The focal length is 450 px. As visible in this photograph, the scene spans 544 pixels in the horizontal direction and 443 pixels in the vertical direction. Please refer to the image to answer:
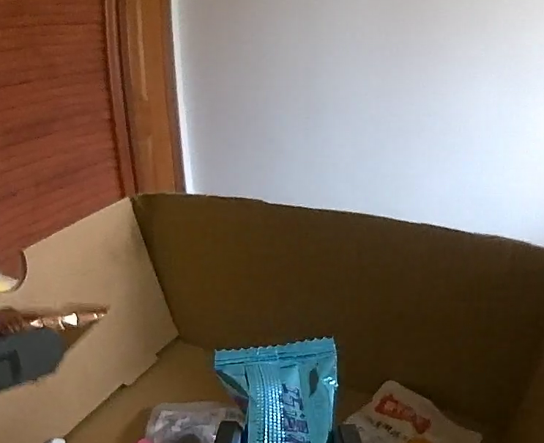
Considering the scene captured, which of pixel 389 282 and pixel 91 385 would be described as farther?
pixel 91 385

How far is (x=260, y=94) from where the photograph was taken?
6.660ft

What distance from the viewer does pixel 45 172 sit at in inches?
35.52

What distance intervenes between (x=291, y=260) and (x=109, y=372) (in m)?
0.153

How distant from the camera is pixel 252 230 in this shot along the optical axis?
293 mm

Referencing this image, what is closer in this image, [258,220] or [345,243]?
[345,243]

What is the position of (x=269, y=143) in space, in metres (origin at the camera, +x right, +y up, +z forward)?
(-0.015, 0.366, 2.085)

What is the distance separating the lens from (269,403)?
0.113 m

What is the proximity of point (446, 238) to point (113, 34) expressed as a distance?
1.048 meters

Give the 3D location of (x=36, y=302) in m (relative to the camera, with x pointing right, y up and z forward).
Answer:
(-0.149, -0.045, 0.254)

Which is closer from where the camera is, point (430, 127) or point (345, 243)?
point (345, 243)

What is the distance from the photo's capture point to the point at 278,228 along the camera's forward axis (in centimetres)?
28.3

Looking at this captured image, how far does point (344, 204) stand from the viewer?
2.016 metres

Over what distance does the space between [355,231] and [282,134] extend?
1.827 m

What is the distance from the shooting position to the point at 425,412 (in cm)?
24.8

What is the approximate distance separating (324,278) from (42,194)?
2.709ft

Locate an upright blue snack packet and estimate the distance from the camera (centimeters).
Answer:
(288,419), 11.0 centimeters

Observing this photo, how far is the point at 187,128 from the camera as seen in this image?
2247 millimetres
